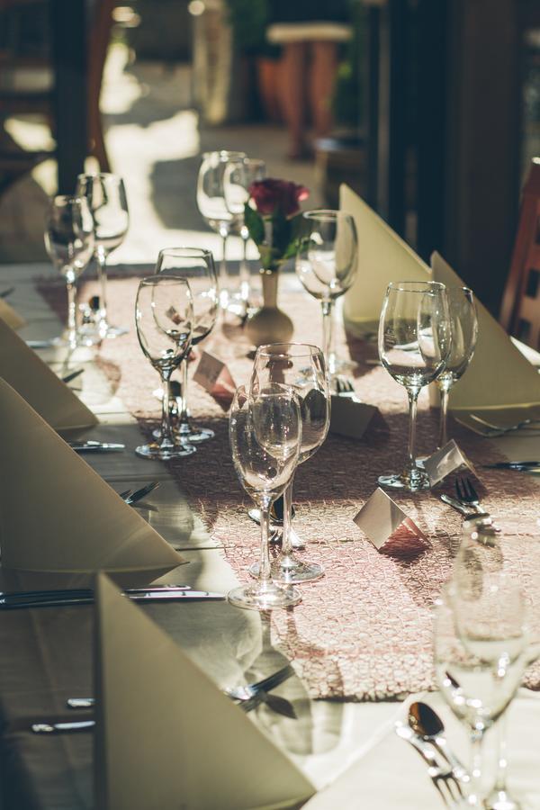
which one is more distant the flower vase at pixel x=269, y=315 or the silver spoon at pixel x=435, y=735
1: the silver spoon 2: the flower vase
2
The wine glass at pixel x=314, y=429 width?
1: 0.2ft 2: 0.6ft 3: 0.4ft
1
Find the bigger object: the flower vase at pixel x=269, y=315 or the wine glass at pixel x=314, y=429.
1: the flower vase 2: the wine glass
2
